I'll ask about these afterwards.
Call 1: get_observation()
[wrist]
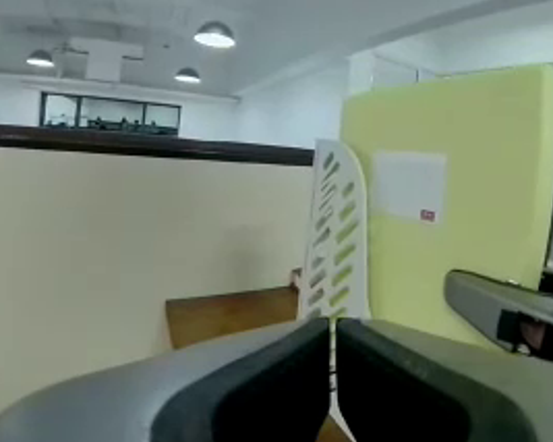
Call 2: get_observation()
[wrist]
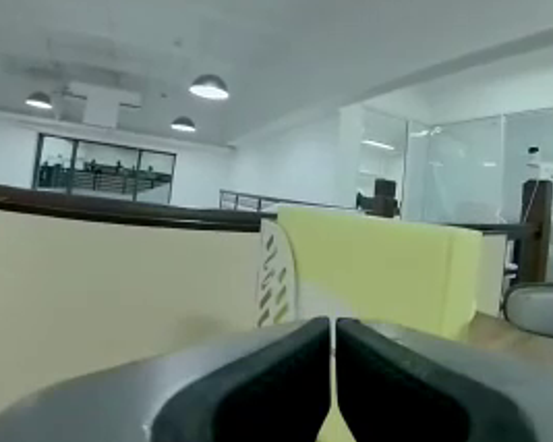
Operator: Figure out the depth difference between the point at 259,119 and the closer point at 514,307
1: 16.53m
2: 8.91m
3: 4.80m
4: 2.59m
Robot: 3
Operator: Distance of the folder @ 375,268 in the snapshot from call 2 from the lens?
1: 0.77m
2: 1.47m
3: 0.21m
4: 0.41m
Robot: 3
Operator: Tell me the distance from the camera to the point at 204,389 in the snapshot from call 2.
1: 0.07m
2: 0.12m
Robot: 1
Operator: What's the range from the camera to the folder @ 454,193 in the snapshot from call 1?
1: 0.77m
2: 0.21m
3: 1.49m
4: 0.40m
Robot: 2
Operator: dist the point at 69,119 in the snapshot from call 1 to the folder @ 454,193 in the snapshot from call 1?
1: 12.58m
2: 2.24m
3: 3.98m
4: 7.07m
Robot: 4
